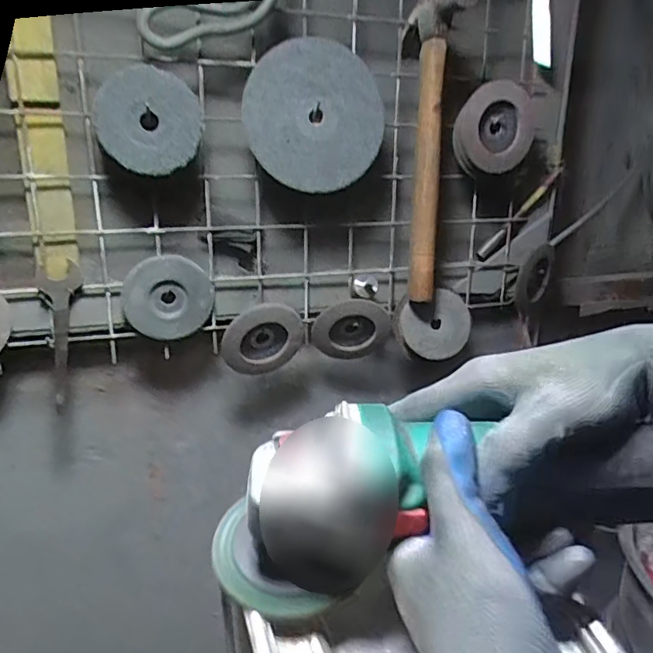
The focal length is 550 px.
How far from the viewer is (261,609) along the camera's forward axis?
32.0 cm

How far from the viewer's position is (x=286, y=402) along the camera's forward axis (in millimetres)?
730

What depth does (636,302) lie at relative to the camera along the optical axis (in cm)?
83.9

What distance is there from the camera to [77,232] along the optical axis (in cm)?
55.1

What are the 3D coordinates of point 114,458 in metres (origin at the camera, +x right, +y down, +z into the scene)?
(-0.255, 0.159, 0.667)

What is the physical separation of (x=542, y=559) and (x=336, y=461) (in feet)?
0.431

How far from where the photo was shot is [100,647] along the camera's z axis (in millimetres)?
726

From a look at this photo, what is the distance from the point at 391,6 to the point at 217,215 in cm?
29.6

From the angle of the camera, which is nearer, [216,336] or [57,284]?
[57,284]

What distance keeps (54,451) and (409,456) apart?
1.641 ft

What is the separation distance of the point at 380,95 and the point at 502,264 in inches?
10.55

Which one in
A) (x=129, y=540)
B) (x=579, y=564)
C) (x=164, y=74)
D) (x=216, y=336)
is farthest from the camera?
(x=129, y=540)

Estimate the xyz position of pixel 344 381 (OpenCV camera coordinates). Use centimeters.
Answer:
(2.4, 7.2, 73.1)

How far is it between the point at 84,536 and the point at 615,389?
24.63 inches

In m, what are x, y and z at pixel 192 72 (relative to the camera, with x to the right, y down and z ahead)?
(-0.131, -0.248, 0.541)

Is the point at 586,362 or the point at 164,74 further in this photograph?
the point at 164,74

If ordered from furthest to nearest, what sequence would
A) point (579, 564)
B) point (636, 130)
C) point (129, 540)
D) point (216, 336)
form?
point (636, 130)
point (129, 540)
point (216, 336)
point (579, 564)

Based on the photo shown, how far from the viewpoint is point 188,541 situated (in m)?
0.712

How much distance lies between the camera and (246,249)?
60.6 centimetres

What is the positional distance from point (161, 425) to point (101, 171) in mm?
304

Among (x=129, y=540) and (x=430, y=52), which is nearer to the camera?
(x=430, y=52)

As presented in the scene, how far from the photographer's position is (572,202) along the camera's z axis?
2.523 feet

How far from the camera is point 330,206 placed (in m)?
0.592
